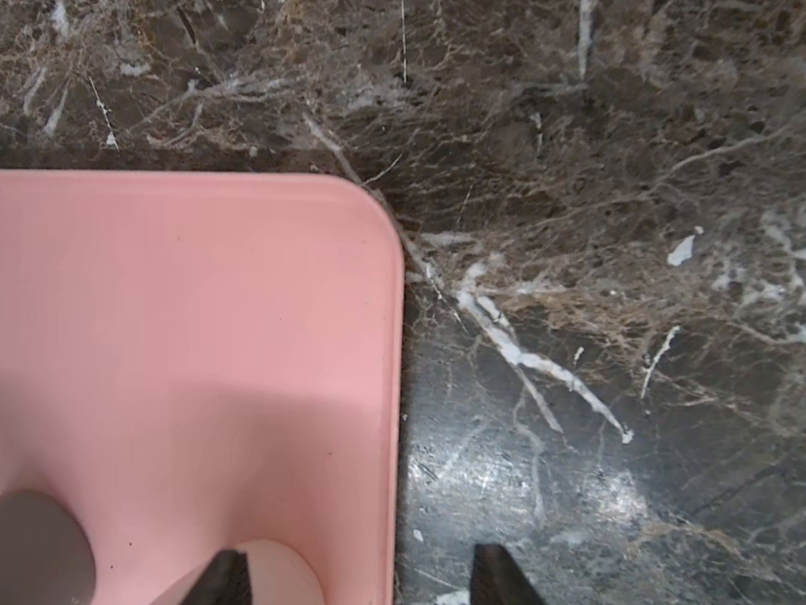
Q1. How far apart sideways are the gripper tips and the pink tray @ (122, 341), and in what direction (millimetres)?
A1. 113 mm to the left, more or less.

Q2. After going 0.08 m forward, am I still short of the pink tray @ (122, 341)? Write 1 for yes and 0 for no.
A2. 1

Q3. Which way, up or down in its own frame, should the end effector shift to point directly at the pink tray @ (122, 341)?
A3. You'd move down.

